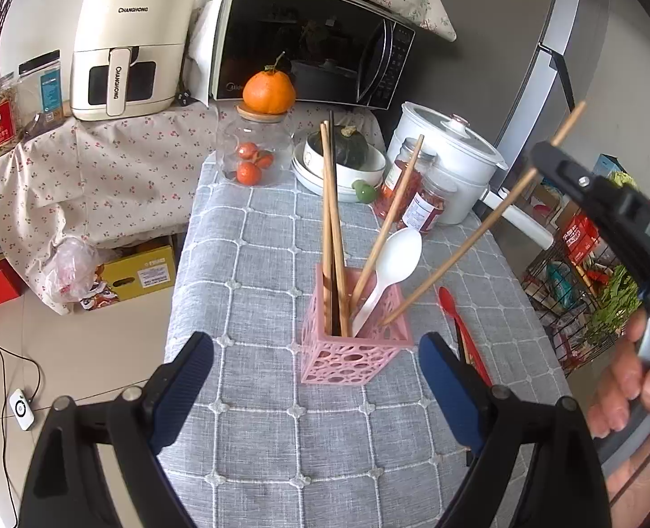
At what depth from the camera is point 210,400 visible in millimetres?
213

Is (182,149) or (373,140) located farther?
(373,140)

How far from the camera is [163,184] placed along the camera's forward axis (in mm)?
483

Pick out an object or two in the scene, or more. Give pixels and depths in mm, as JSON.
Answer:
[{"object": "pink holder", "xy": [355, 343], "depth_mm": 190}, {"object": "red spoon", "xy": [460, 324], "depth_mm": 349}]

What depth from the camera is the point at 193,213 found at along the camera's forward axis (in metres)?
0.395

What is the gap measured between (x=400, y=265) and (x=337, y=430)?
0.537ft

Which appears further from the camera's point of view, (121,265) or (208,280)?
(121,265)

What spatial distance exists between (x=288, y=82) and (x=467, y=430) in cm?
43.2

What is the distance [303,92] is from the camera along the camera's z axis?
0.488 meters

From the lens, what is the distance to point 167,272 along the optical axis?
57.0 centimetres

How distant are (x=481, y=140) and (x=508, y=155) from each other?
0.157 metres

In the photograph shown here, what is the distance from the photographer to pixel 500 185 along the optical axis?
2.007 feet

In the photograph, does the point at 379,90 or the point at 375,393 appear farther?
the point at 379,90

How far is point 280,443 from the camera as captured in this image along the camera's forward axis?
8.09 inches

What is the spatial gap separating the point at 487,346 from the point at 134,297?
73.3cm

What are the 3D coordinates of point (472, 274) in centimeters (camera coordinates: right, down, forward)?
(26.4, 1.9, 44.8)

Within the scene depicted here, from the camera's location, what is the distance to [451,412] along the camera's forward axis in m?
0.077

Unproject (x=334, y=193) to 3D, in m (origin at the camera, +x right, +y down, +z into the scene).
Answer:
(0.008, -0.055, 0.209)
